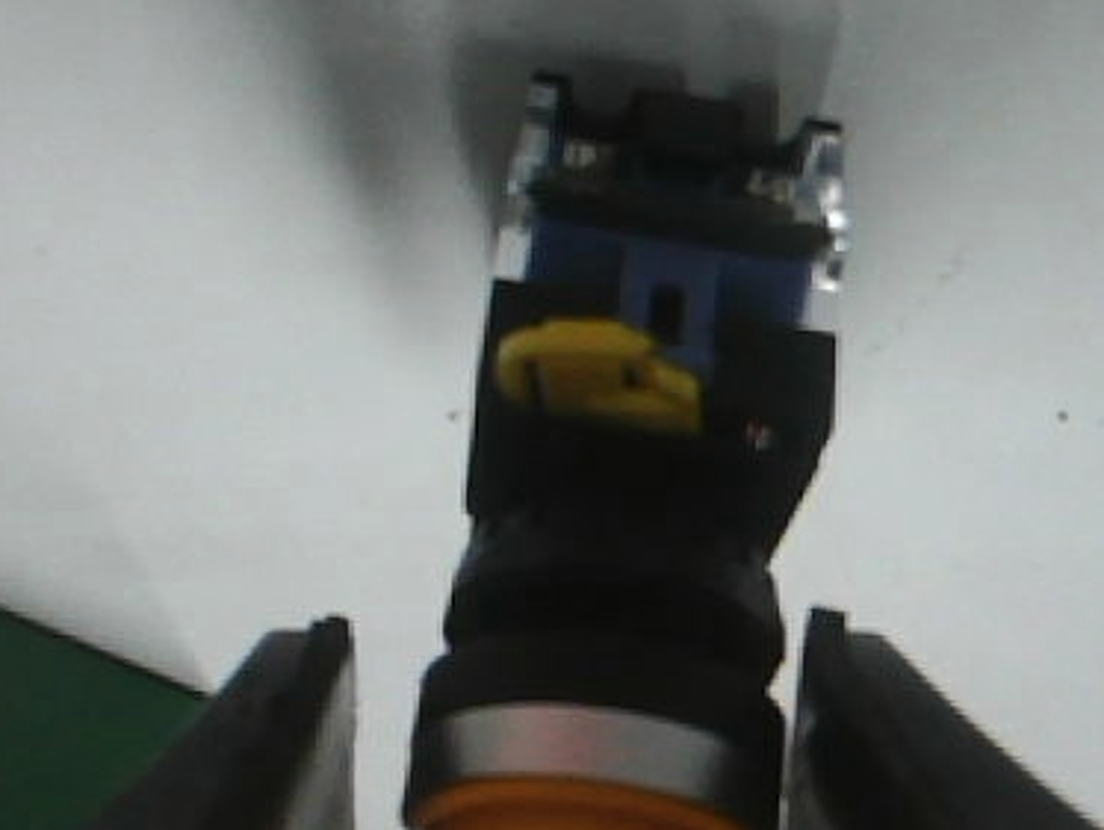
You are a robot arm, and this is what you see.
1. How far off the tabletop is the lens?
It's 11.2 cm up.
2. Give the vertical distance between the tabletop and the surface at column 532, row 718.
Its height is 5.7 cm.
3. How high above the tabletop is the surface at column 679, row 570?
Its height is 4.3 cm.
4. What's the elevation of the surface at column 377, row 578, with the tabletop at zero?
Its height is 0.0 cm.
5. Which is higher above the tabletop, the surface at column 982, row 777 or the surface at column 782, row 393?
It's the surface at column 982, row 777.
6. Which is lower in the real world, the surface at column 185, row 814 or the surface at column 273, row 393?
It's the surface at column 273, row 393.
